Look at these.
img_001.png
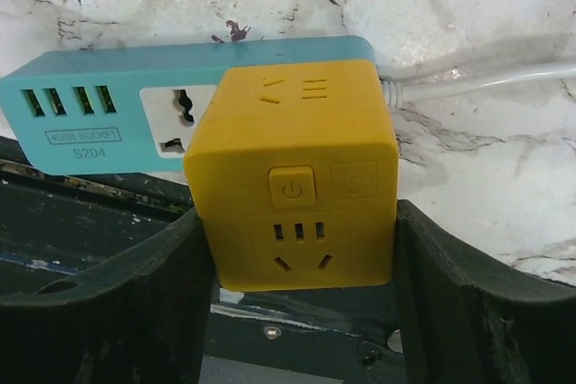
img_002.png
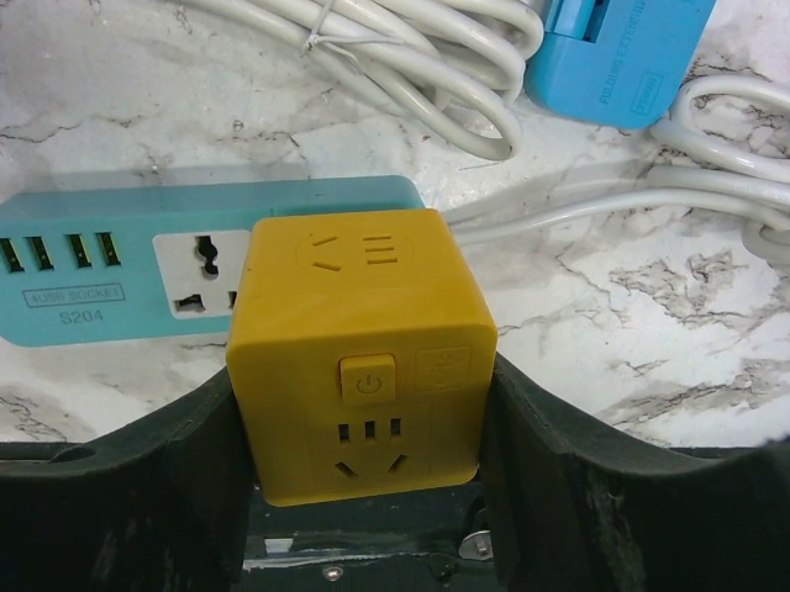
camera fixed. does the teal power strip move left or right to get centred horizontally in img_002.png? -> Right
